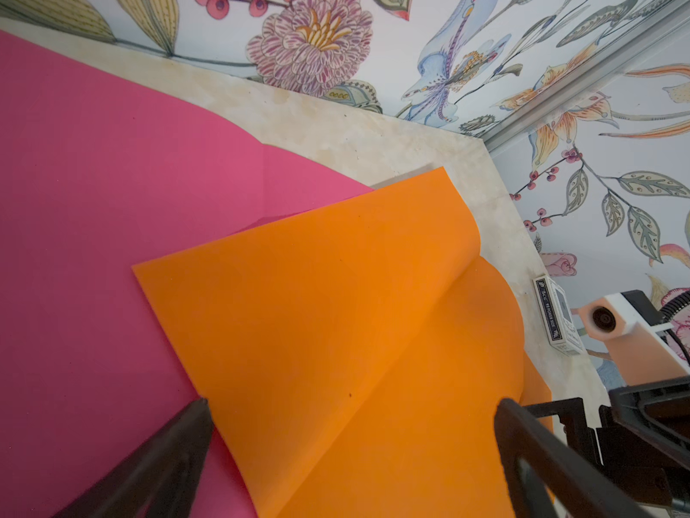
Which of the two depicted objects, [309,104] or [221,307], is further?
[309,104]

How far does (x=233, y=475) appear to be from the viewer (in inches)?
4.11

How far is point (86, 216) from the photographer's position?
10.5 centimetres

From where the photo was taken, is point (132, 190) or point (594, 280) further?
point (594, 280)

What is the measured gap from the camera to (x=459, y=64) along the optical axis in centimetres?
28.6

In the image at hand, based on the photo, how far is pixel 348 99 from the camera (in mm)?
264

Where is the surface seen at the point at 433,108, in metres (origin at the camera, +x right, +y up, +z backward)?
(0.111, 0.177, -0.355)

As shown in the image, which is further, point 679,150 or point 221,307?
point 679,150

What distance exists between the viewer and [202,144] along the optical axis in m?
0.143

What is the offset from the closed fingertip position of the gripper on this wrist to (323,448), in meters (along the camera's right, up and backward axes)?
(-0.012, -0.029, -0.032)

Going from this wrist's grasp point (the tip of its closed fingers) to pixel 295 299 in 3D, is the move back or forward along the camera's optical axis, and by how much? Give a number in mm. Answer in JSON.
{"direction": "forward", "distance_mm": 45}

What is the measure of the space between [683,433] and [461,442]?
122mm

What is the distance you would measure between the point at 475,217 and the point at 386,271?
0.217 metres

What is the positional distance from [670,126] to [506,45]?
13.14 inches

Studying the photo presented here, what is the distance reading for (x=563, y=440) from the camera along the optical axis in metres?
0.279

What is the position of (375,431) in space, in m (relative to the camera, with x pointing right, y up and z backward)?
(0.016, -0.082, -0.148)

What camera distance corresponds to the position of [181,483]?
8.6 cm

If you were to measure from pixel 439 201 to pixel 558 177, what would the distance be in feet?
1.248

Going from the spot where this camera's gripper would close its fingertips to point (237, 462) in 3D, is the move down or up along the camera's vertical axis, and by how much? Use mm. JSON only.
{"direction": "down", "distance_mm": 19}

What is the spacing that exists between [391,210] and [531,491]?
0.568 feet

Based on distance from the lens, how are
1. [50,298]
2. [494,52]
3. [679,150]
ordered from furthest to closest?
[679,150]
[494,52]
[50,298]

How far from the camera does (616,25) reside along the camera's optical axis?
14.42 inches

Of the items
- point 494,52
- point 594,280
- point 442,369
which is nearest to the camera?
point 442,369

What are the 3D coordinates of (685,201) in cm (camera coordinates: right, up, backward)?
(50.9, 8.0, -41.3)

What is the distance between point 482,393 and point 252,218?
202 mm

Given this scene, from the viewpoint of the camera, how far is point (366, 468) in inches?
5.43

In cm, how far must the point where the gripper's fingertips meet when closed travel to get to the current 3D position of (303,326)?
5.2
